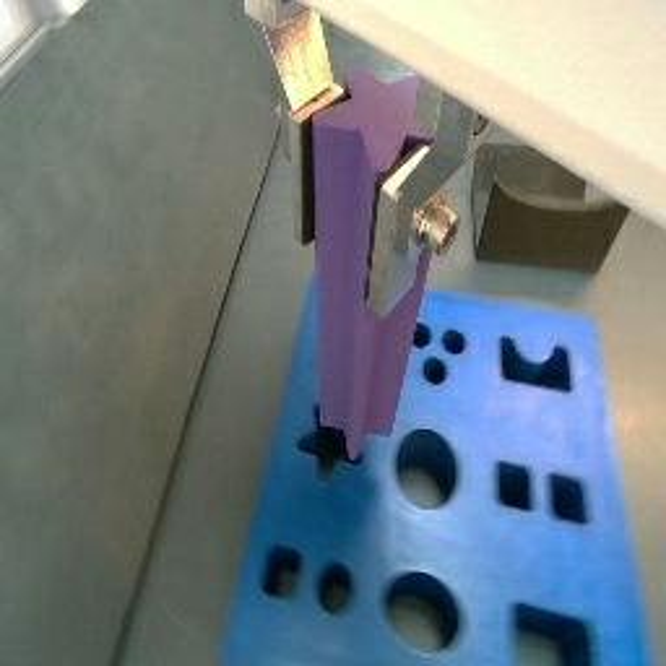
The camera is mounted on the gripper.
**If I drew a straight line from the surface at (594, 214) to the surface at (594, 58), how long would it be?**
That's roughly 367 mm.

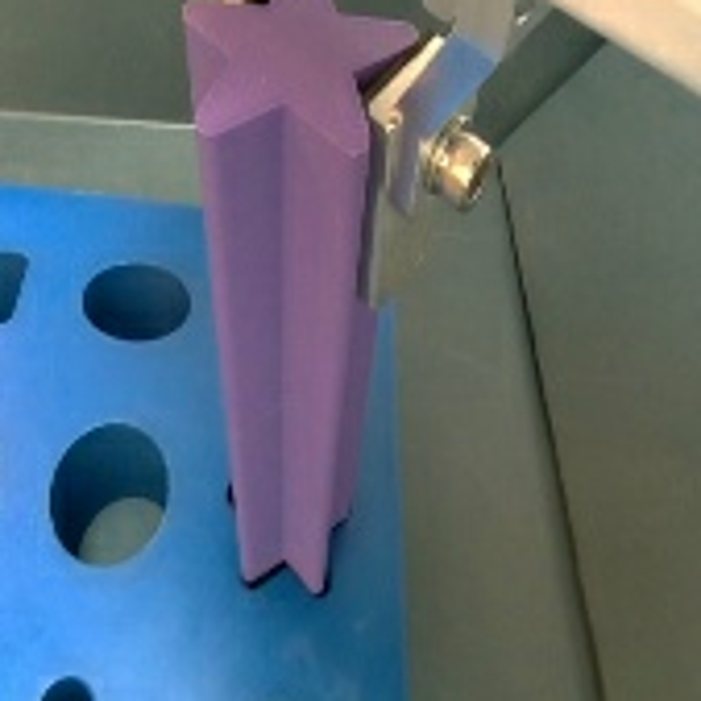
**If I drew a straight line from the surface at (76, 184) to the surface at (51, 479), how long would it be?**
That's roughly 175 mm.

